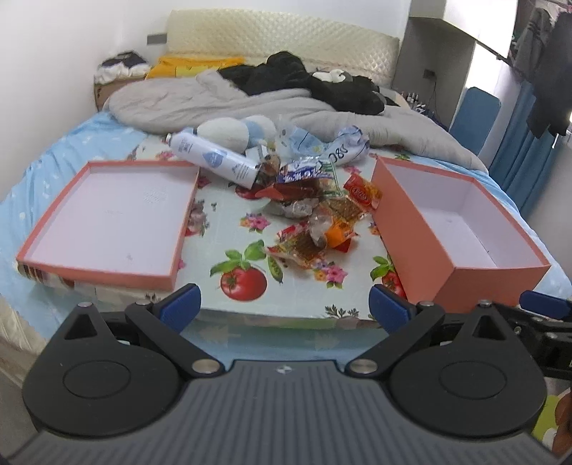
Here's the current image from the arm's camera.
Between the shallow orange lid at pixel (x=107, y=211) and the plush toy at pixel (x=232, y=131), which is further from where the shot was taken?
The plush toy
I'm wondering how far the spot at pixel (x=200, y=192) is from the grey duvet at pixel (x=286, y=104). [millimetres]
Approximately 456 mm
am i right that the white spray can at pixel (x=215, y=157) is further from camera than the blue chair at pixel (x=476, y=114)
No
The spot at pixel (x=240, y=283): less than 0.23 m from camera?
No
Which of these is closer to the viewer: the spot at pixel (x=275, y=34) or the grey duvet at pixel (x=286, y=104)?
The grey duvet at pixel (x=286, y=104)
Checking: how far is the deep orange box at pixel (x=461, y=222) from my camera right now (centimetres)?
Approximately 60 cm
